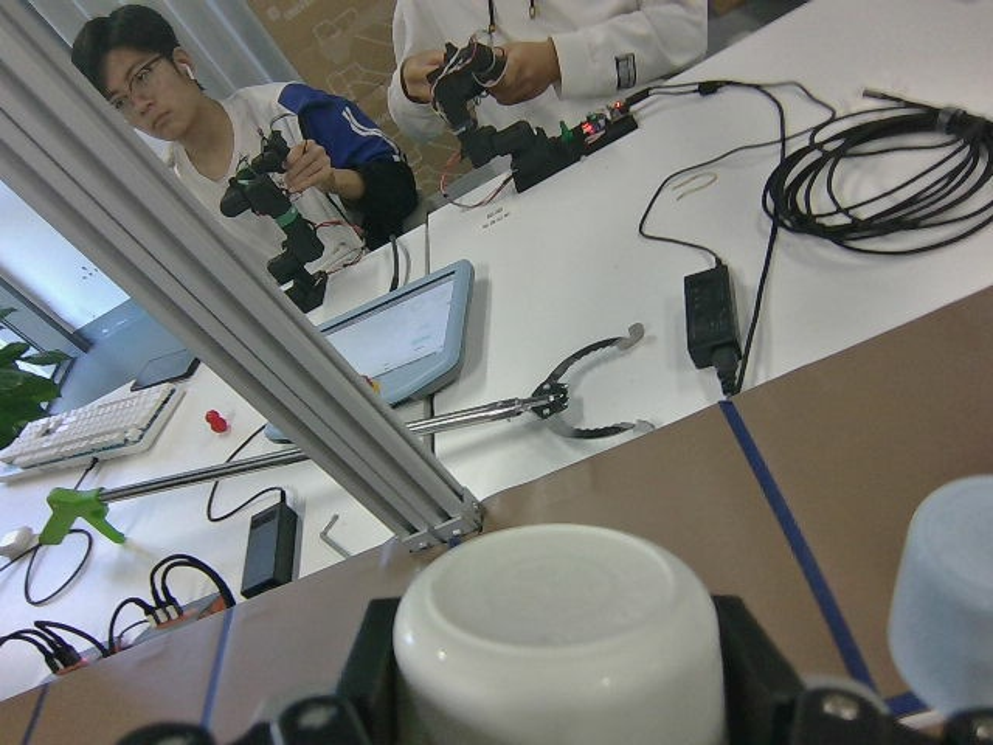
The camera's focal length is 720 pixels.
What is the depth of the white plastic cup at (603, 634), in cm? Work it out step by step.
Physical size: about 5.5 cm
Edge pixels: (394, 634), (717, 634)
Size in the image = 717 - 394 = 323 px
Depth = focal length * physical size / size in the image = 720 * 5.5 / 323 = 12.3 cm
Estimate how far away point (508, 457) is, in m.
0.73
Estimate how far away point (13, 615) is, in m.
0.99
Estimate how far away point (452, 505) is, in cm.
55.9
